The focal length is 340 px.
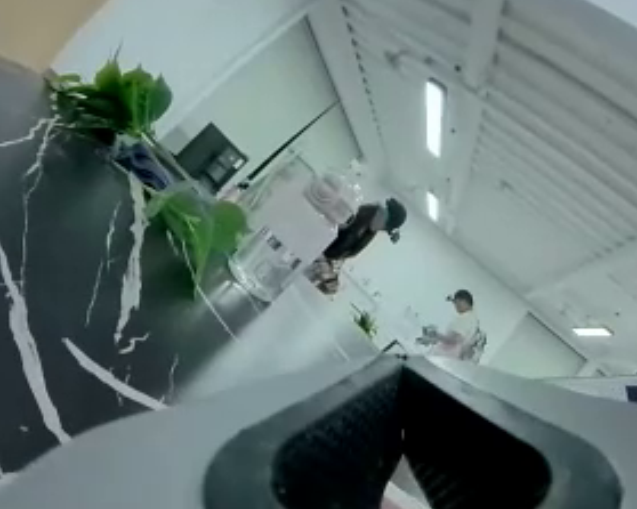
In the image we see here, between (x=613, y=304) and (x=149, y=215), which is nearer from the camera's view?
(x=149, y=215)

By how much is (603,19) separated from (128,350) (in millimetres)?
1966

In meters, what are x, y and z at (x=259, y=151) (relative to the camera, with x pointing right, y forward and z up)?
(-0.897, 4.938, 1.466)

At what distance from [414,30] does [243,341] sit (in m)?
3.324

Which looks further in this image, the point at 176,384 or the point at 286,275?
the point at 286,275

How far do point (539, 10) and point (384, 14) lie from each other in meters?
1.989

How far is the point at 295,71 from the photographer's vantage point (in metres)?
4.169

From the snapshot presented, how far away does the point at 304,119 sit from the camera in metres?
5.119

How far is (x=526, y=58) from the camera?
1.872 meters

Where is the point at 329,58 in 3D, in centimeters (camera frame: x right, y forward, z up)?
(6.7, 427.7, 267.7)

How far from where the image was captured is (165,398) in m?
0.176

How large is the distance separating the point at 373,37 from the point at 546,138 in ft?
7.376

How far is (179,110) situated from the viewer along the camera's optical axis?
3396 millimetres

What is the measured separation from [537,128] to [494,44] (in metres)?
0.845

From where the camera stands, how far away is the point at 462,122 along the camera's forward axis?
318.1 cm

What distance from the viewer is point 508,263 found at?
15.700 ft

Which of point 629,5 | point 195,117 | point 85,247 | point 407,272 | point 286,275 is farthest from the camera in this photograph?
point 407,272

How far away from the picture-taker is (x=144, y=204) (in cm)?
35.8

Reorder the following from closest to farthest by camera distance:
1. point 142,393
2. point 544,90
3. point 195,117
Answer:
point 142,393, point 544,90, point 195,117

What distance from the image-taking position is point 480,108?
2.777m

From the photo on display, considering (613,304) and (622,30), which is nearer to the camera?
(622,30)

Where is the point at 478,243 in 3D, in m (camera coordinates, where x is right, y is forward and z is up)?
(2.411, 4.884, 0.121)

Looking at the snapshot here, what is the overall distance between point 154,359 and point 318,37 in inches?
186.41
